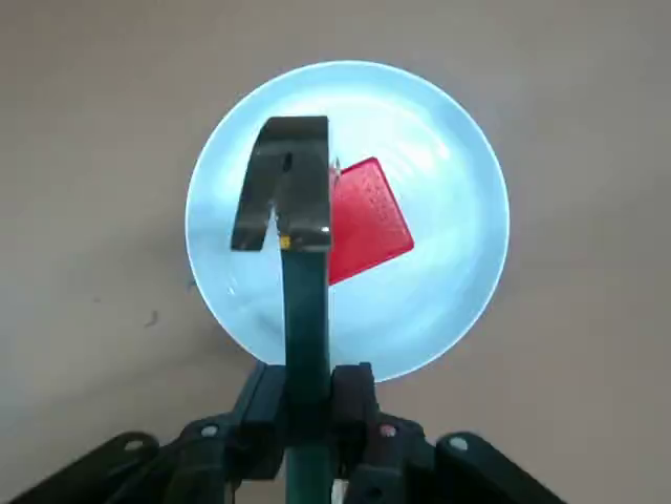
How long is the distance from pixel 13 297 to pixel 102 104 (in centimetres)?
13.7

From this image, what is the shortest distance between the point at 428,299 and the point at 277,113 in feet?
0.472

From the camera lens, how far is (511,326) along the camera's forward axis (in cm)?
26.0

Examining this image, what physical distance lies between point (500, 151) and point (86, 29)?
0.845 feet

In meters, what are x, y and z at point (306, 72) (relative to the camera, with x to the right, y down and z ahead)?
(-0.018, -0.102, 0.226)

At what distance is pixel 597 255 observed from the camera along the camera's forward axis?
254 mm

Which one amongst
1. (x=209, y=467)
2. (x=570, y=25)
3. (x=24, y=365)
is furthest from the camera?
(x=24, y=365)

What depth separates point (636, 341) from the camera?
261 mm

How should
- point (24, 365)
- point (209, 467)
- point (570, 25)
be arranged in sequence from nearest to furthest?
point (209, 467) → point (570, 25) → point (24, 365)

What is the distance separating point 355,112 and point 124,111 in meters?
0.140

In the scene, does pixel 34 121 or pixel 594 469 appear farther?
pixel 594 469

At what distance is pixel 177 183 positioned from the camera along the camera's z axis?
24.9 cm

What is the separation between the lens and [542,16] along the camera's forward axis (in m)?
0.236

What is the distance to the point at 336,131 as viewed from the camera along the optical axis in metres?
0.242

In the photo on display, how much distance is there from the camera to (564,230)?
0.252 m

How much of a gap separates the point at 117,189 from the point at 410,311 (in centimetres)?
19.7

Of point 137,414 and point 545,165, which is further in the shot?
point 137,414

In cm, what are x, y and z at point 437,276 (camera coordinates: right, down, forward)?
(6.1, 1.3, 25.1)

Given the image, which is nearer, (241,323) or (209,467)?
(209,467)

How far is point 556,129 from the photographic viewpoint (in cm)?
24.4

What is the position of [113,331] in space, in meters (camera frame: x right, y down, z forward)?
(-0.146, 0.048, 0.261)

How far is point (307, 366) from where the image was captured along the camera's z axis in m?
0.120

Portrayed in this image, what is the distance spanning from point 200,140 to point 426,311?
174mm
